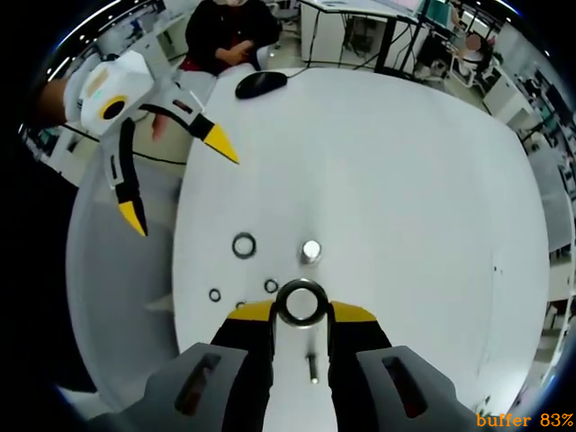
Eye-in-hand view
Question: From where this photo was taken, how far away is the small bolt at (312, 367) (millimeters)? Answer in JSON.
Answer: {"estimate_mm": 175}

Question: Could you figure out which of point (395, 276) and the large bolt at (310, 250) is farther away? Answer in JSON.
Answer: {"estimate": "point (395, 276)"}

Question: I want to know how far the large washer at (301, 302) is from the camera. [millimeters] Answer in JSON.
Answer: {"estimate_mm": 221}

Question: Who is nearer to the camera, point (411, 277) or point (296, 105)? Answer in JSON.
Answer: {"estimate": "point (411, 277)"}

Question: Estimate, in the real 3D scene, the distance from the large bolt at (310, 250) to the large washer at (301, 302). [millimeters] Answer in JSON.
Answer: {"estimate_mm": 89}

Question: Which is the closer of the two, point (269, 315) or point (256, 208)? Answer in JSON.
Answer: {"estimate": "point (269, 315)"}

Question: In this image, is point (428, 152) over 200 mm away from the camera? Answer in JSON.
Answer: {"estimate": true}

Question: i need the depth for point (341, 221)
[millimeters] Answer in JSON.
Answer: {"estimate_mm": 247}

